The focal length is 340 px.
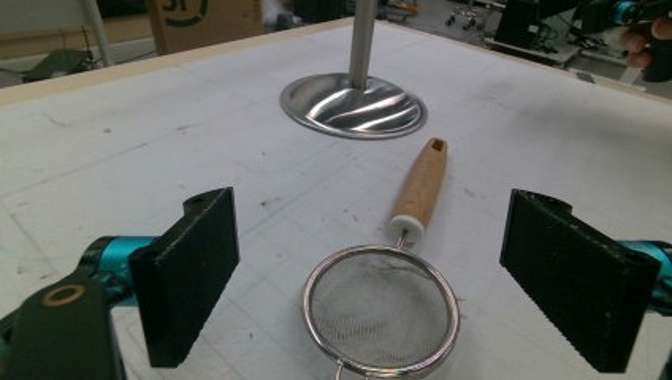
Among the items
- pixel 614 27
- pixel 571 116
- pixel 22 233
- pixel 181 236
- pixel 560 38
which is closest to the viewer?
pixel 181 236

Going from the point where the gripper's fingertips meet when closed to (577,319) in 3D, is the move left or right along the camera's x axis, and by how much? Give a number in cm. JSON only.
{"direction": "right", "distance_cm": 4.2}

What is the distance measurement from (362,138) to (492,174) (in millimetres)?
110

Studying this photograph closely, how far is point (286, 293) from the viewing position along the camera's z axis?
170 millimetres

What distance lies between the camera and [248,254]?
0.19 meters

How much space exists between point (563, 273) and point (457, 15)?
391.1 cm

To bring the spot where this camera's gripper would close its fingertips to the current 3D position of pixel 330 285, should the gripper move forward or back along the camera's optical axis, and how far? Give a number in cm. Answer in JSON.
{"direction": "forward", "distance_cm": 6.3}

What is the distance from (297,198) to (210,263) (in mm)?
145

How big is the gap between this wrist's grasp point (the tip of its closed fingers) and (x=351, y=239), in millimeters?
94

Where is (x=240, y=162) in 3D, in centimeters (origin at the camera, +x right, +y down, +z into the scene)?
(-7.0, -2.0, 25.5)

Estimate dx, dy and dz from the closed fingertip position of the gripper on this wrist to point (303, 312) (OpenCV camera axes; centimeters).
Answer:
(-2.5, 4.9, 4.1)

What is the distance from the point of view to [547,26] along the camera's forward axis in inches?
110.48

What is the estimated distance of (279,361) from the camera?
0.471 feet

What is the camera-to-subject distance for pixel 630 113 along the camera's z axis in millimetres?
412

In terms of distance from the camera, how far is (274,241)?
19.6cm

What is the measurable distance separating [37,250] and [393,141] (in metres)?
0.25

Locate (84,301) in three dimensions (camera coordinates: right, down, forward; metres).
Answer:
(-0.041, 0.019, 0.056)

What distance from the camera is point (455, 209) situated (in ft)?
0.77

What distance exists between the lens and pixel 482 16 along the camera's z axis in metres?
3.32

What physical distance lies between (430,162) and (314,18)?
3.01m

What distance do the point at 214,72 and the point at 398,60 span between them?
250 mm

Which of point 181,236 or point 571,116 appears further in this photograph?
point 571,116

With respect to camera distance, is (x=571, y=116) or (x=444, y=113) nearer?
(x=444, y=113)

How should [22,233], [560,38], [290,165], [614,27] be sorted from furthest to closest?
[560,38], [614,27], [290,165], [22,233]

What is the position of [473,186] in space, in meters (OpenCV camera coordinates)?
(0.105, -0.002, 0.260)

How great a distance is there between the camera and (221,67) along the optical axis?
0.40 metres

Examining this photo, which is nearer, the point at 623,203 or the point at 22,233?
the point at 22,233
